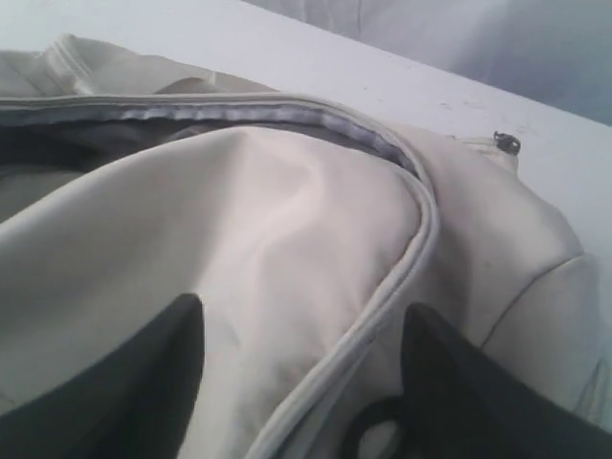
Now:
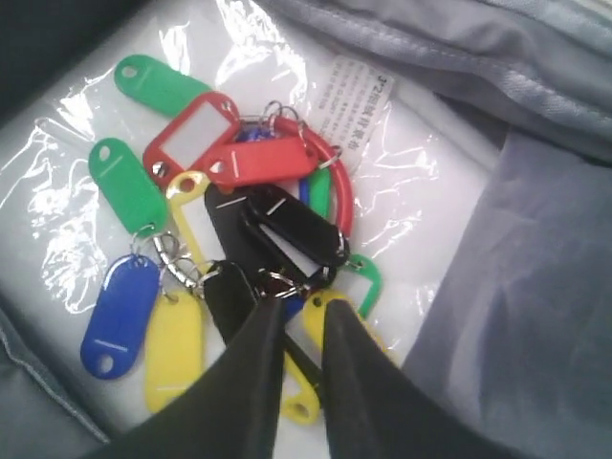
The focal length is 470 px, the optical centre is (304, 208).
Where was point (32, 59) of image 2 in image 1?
out of view
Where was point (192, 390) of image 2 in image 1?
on the gripper
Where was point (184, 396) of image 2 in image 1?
on the gripper
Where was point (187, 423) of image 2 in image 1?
on the gripper
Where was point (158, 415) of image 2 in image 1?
on the gripper
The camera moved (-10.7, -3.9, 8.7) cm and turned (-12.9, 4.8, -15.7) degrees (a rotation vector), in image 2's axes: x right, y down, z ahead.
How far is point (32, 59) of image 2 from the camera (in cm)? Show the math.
Same point in image 1: out of view, so can't triangulate
Depth ≈ 21.0 cm
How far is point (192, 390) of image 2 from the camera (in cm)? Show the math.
Same point in image 1: it moves with the camera, so can't triangulate
Depth ≈ 7.5 cm
